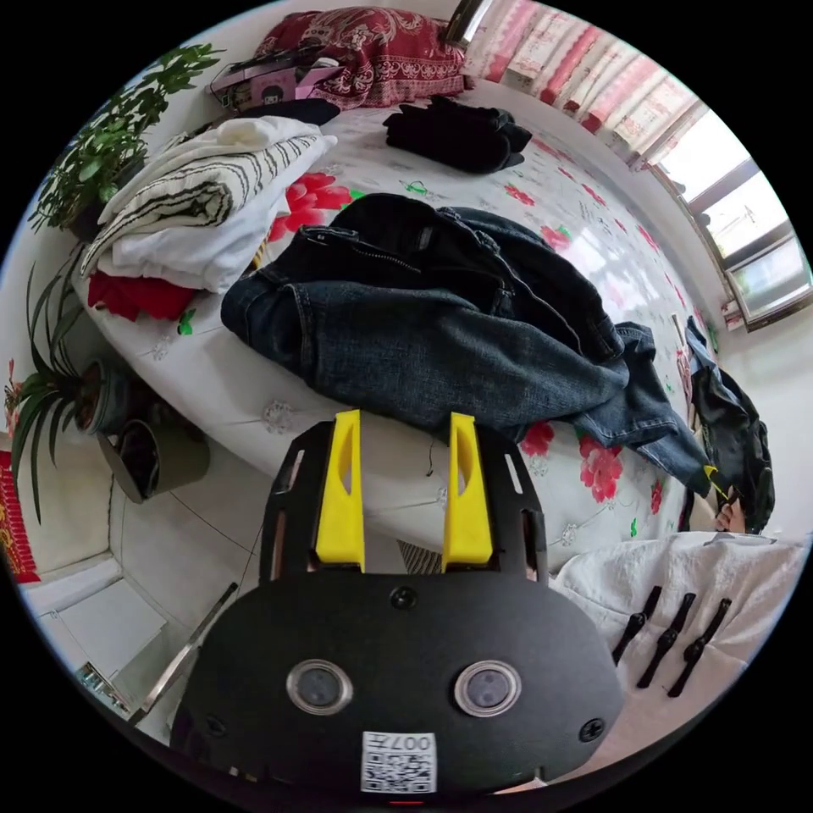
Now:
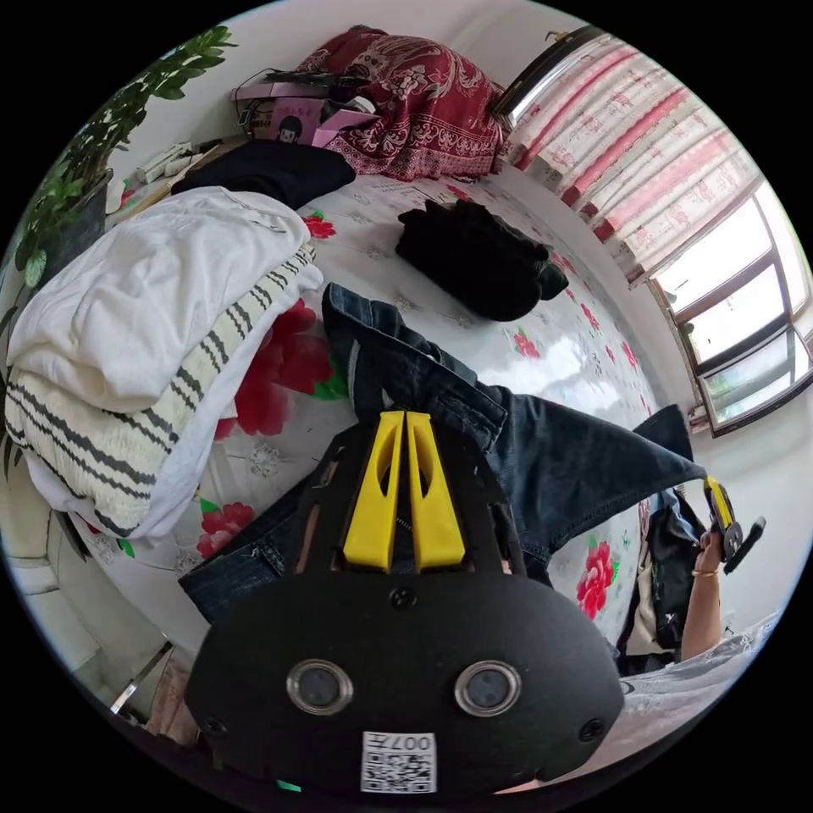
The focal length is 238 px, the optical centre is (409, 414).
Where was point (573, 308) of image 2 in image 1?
[571, 183]
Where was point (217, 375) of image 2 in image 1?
[284, 168]
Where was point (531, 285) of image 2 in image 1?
[497, 138]
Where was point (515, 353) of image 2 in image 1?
[506, 195]
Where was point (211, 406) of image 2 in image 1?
[280, 180]
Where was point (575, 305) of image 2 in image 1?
[573, 182]
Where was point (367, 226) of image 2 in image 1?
[359, 135]
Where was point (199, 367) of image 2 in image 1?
[276, 158]
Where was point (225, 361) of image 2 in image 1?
[288, 163]
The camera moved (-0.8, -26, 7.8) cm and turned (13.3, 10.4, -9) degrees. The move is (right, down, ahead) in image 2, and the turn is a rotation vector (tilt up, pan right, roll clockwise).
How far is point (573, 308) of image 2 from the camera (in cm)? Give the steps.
Match in image 1: (571, 183)
Lens distortion: too large to triangulate
Depth by eye ≈ 83.5 cm
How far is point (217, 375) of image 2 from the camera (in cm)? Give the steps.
Match in image 1: (284, 168)
Lens distortion: too large to triangulate
Depth by eye ≈ 13.7 cm
